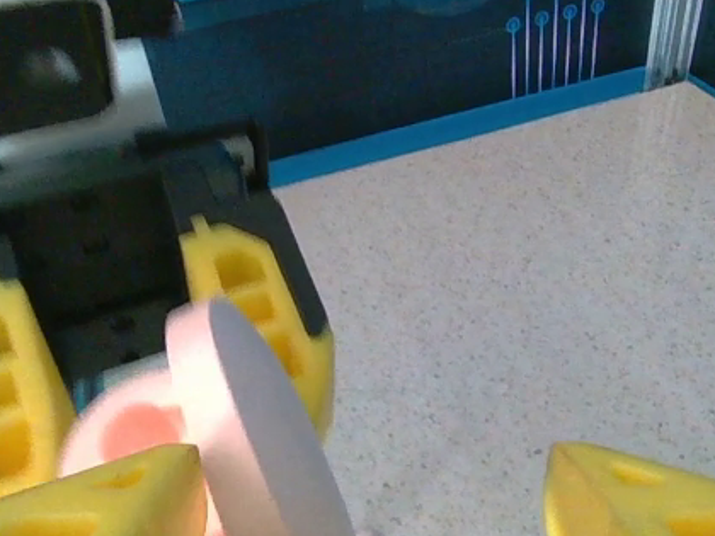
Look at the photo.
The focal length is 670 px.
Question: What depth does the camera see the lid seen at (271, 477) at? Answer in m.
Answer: 0.098 m.

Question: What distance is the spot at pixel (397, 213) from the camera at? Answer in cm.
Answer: Approximately 67.6 cm.

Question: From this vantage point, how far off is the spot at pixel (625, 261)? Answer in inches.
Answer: Roughly 22.9 in from the viewpoint.

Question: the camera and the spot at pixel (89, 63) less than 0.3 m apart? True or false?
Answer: True.

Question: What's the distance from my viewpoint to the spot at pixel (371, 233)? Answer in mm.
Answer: Approximately 655 mm.

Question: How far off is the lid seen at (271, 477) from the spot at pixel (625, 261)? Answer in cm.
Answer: The distance is about 54.4 cm.

